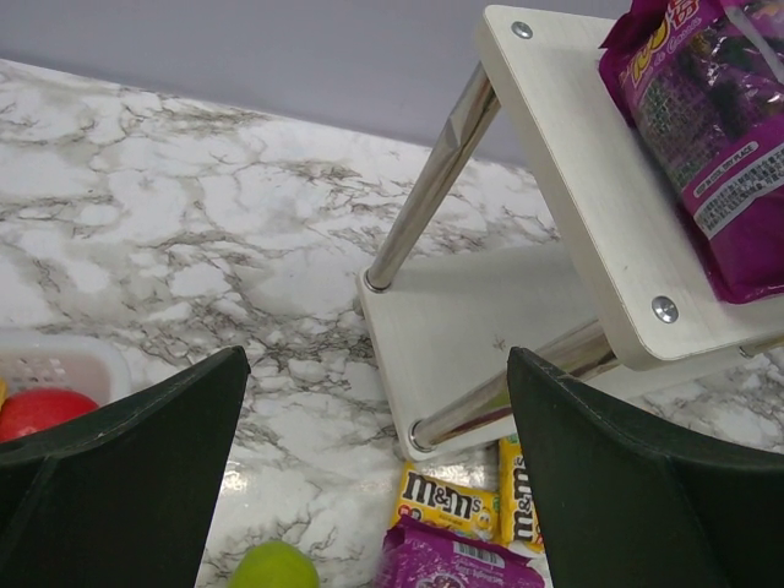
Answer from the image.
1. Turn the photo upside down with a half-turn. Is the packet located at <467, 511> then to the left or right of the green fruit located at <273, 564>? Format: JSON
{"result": "left"}
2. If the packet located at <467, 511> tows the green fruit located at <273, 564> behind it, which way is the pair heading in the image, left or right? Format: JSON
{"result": "right"}
